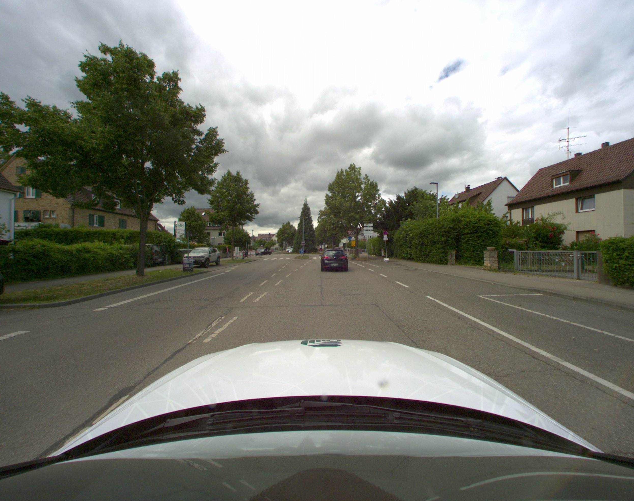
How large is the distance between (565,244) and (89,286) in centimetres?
3410

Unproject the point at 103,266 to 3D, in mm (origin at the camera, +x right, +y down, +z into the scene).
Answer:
(-13390, 988, 15506)

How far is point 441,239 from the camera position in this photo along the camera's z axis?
17.3m

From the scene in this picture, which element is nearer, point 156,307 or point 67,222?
point 156,307

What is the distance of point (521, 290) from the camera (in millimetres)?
8036

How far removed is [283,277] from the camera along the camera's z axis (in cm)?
1271

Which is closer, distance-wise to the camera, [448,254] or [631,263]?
[631,263]

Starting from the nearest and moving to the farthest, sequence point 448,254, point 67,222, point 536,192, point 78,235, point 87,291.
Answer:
point 87,291 → point 448,254 → point 78,235 → point 536,192 → point 67,222

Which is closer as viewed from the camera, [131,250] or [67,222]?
[131,250]

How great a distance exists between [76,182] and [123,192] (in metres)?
2.31

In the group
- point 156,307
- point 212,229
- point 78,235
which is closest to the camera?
point 156,307

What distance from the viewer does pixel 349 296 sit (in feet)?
24.9

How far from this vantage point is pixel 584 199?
2116 centimetres

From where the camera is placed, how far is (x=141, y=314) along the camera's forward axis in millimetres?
5872

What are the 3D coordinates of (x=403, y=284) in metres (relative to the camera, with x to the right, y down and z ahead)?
(3.42, 1.33, 9.70)

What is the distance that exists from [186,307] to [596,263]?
42.4 feet

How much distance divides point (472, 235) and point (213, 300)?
55.4 ft

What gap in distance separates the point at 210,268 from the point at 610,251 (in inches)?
827

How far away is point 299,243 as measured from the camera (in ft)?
176

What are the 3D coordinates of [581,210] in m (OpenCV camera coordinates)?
(22.90, -3.41, 21.14)

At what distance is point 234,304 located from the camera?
22.2 feet

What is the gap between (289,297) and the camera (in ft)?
25.0

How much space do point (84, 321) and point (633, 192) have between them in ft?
105
